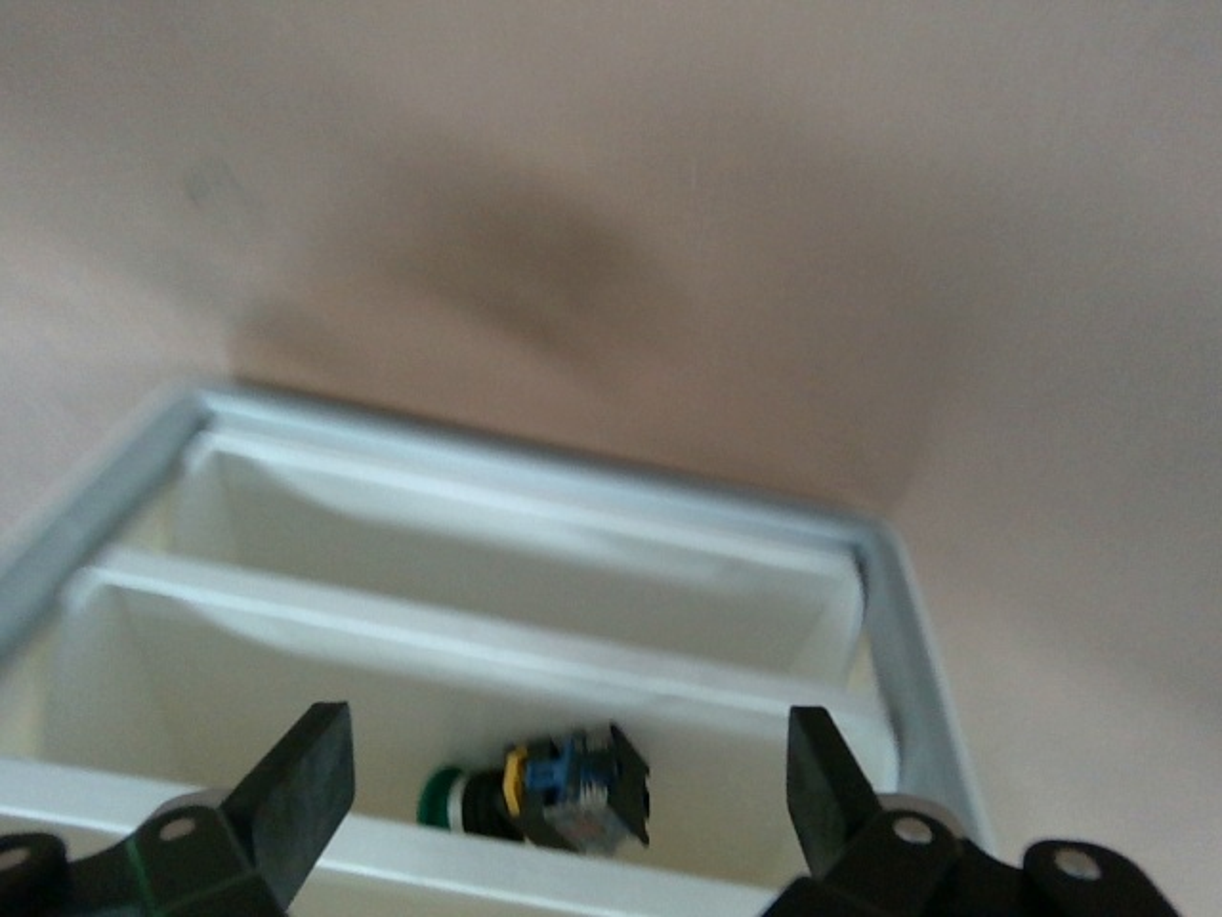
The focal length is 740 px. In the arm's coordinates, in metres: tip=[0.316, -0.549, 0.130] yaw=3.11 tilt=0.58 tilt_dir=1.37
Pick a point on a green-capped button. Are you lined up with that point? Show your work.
Green-capped button: pixel (545, 795)
Where the gripper would land: (627, 403)
Error right in the image ~ -0.019 m
Error up in the image ~ -0.093 m
Image right, in the arm's axes = (cos(yaw), sin(yaw)) = (cos(3.11), sin(3.11)) = (-1.000, 0.032)
Image up, in the arm's axes = (-sin(yaw), cos(yaw)) = (-0.032, -1.000)
Move = error right * image right + error up * image up = -0.019 * (-1.000, 0.032) + (-0.093) * (-0.032, -1.000) = (0.022, 0.092) m
Goal = tip + move = (0.316, -0.549) + (0.022, 0.092) = (0.338, -0.457) m
Length of the move = sqrt(0.022**2 + 0.092**2) = 0.095 m
Lined up (within 0.02 m)? 0.095 >= 0.02, so no
